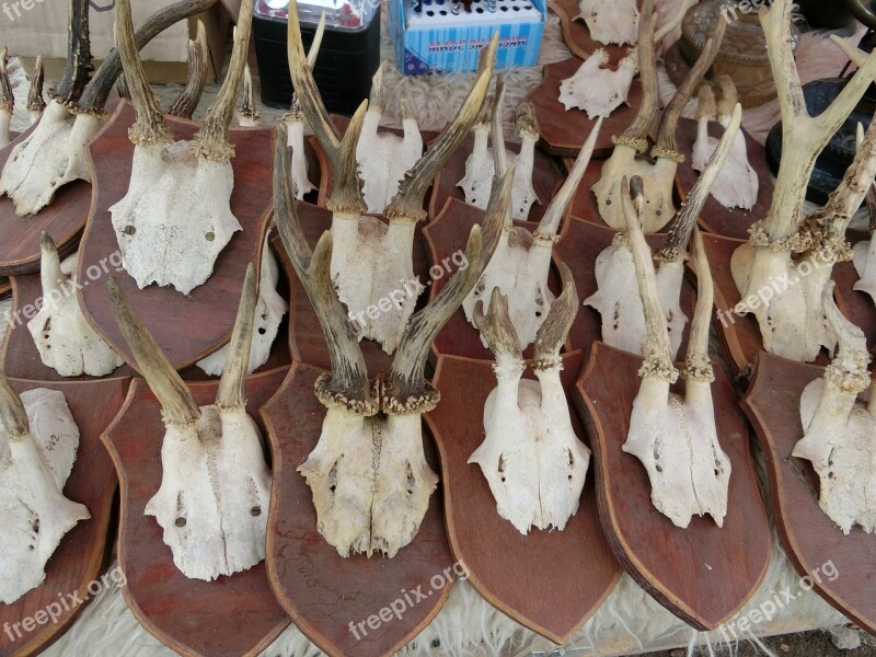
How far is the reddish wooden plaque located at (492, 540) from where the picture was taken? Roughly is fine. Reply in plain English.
Along the camera's viewing axis, the reddish wooden plaque located at (492, 540) is 60 cm out.
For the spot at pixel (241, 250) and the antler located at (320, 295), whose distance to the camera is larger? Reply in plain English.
For the spot at pixel (241, 250) versus the antler located at (320, 295), the deeper object is the spot at pixel (241, 250).
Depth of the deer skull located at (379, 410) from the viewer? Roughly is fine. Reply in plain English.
In camera coordinates, the deer skull located at (379, 410) has a depth of 60 cm.
